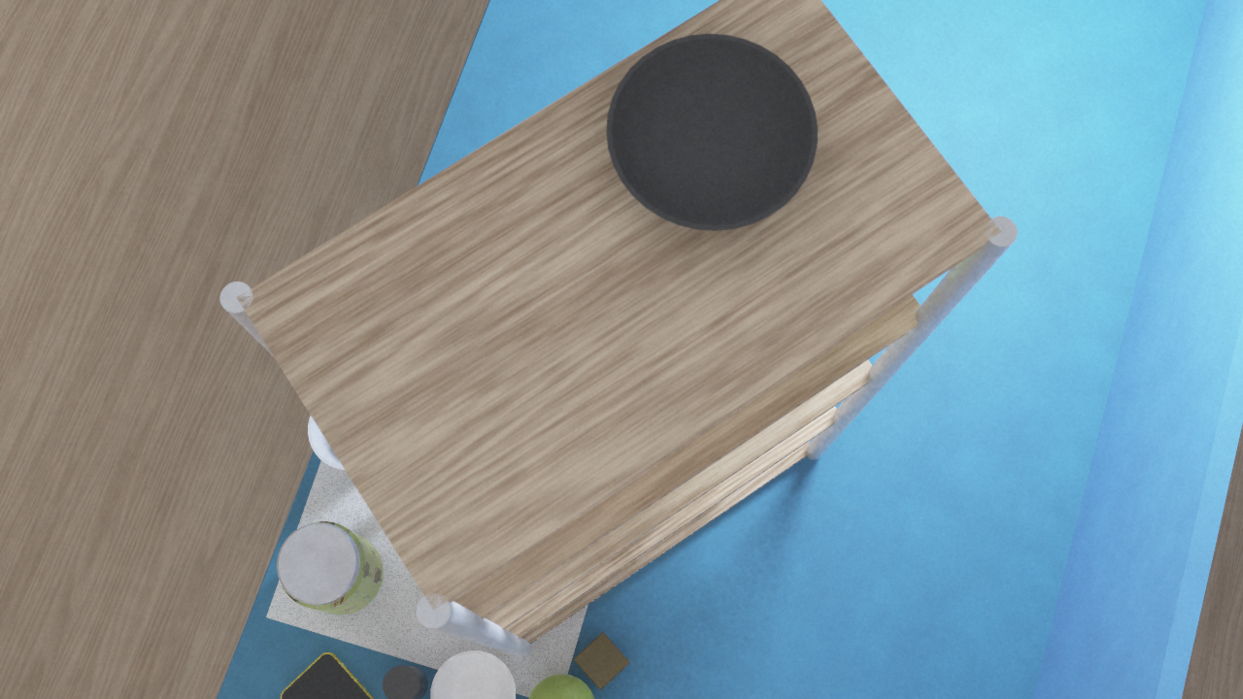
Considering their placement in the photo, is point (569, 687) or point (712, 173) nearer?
point (712, 173)

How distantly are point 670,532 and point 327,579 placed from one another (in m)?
0.337

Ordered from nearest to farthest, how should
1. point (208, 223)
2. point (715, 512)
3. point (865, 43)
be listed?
point (715, 512) < point (865, 43) < point (208, 223)

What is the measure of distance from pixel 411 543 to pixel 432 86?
5.632ft

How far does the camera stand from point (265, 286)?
2.462 feet

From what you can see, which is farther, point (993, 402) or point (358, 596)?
point (993, 402)

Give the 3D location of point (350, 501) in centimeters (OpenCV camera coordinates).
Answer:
(-29.2, 16.4, 145.8)

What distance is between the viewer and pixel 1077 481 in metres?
1.469

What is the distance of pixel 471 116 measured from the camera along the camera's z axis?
1.567 meters

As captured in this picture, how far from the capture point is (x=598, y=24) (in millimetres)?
1596

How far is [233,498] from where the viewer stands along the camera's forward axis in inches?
84.79

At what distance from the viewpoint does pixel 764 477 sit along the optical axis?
4.764 feet

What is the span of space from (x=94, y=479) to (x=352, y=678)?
0.949 meters

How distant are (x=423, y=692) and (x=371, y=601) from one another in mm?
111

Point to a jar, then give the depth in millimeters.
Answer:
(329,568), 1309 millimeters

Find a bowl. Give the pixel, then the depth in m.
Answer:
(712, 132), 0.770 m

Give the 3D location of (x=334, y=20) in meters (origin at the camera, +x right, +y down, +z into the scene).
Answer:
(-0.500, -0.572, 2.356)

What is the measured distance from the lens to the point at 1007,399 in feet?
4.889

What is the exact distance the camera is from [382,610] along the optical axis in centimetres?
143.1
